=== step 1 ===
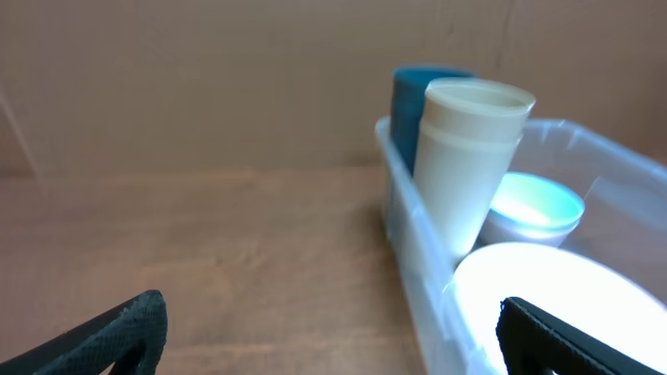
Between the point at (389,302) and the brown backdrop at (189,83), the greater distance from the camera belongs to the brown backdrop at (189,83).
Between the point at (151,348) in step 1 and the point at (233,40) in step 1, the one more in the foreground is the point at (151,348) in step 1.
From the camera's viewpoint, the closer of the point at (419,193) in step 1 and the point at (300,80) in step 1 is the point at (419,193) in step 1.
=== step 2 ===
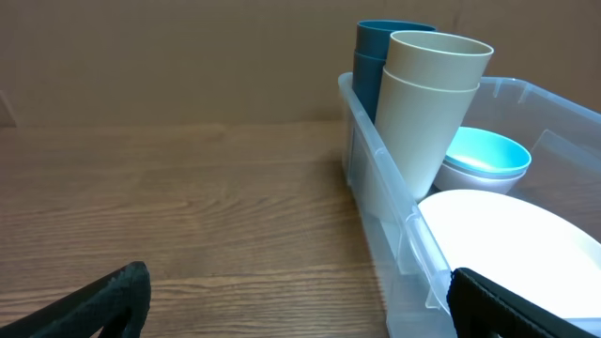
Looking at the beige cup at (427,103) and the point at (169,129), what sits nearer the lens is the beige cup at (427,103).
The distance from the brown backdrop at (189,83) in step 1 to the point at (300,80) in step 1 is 18.1 cm.
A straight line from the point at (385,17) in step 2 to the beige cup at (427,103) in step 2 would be 34.4 cm long.
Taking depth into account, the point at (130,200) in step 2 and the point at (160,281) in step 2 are 14.8 cm apart.
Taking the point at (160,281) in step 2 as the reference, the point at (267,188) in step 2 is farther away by 13.5 cm.
